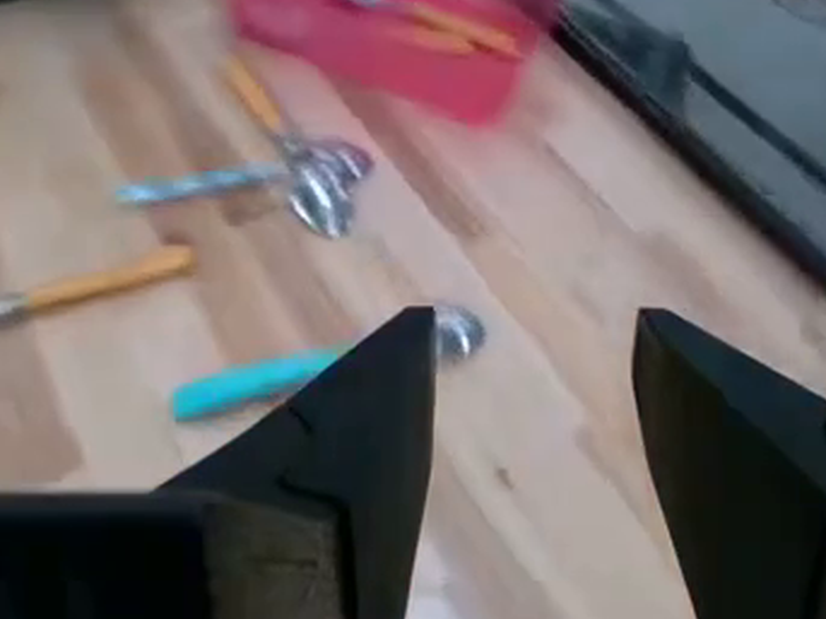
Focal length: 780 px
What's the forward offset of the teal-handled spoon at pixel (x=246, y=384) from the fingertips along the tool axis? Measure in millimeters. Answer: About 279 millimeters, forward only.
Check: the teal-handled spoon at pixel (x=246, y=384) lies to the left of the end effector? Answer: yep
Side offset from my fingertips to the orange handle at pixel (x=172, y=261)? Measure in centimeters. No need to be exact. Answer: I'd say 19 centimeters left.
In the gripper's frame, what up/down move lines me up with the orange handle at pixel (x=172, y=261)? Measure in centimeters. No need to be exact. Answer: It's 14 centimeters down.
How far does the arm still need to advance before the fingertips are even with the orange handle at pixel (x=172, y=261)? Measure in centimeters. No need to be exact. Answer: 34 centimeters in the pointing direction.
